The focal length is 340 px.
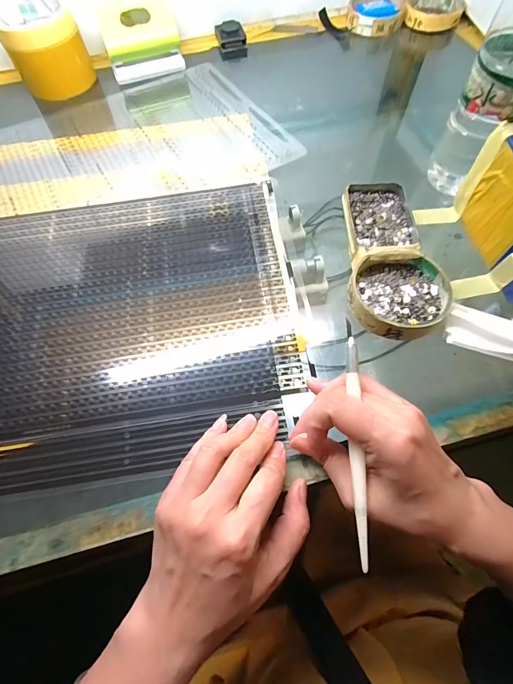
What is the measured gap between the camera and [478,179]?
31.3 cm

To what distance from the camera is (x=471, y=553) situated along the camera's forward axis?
20.3 centimetres

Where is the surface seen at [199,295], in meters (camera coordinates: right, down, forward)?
(-0.051, -0.042, 0.310)

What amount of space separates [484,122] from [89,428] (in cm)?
41.7

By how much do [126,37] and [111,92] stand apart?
0.09 m

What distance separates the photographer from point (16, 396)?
275mm

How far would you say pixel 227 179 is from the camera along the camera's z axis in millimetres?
378

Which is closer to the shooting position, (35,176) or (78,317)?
(78,317)

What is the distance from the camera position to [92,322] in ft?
1.00

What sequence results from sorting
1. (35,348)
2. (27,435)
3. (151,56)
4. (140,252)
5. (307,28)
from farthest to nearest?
(307,28), (151,56), (140,252), (35,348), (27,435)

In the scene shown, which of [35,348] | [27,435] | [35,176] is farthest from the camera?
[35,176]

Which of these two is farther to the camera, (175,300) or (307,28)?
(307,28)

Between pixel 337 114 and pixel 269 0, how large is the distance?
218 mm

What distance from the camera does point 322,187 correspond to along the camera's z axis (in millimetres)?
652

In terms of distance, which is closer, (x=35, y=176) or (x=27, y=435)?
(x=27, y=435)

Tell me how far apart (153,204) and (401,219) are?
0.840 ft

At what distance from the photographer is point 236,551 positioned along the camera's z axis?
0.18 m

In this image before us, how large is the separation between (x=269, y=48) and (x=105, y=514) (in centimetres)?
66.1

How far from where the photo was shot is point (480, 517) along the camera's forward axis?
0.675 feet

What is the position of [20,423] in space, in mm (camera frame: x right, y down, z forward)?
(-185, 64, 268)

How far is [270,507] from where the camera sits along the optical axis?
0.20 metres

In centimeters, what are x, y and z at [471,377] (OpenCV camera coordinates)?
(28.9, 4.7, 45.8)

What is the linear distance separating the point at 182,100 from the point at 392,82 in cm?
48.0
